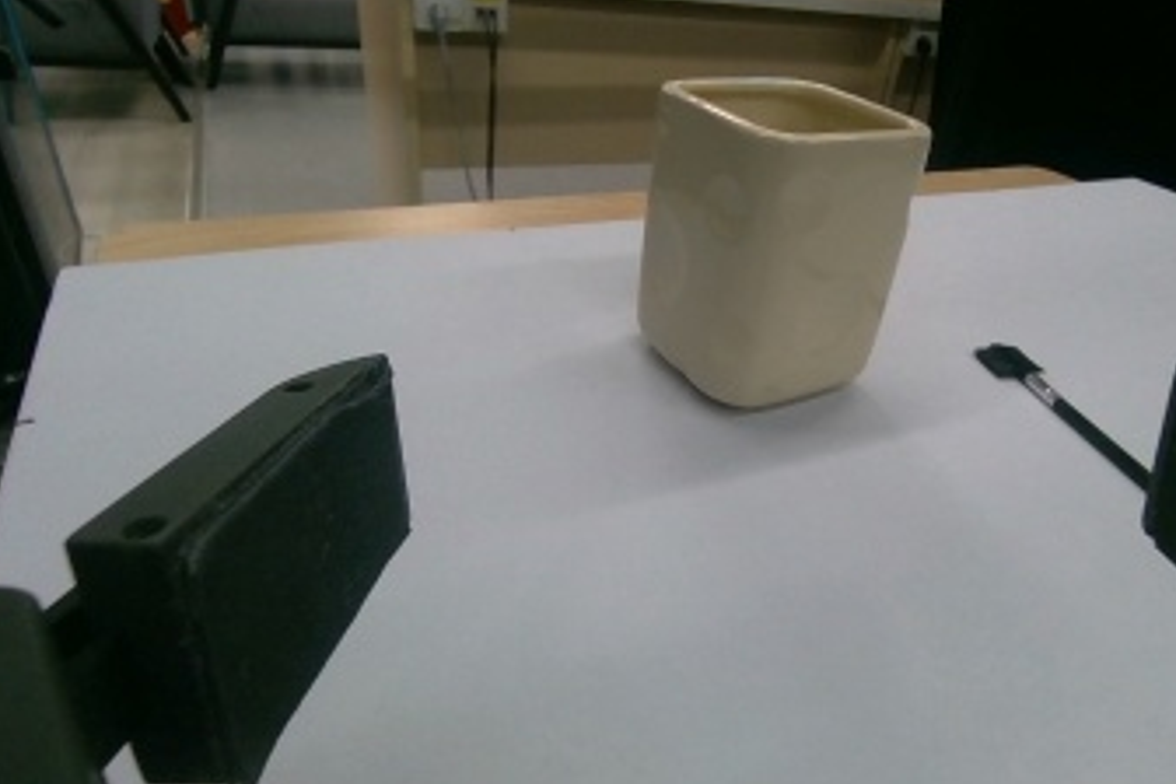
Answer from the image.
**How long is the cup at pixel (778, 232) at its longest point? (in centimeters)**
It measures roughly 13.6 centimeters.

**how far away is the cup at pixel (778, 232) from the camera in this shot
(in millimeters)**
250 millimeters or so.

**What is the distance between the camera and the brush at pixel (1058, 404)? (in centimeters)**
33.2 centimeters.

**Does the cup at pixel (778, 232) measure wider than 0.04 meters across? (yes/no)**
yes

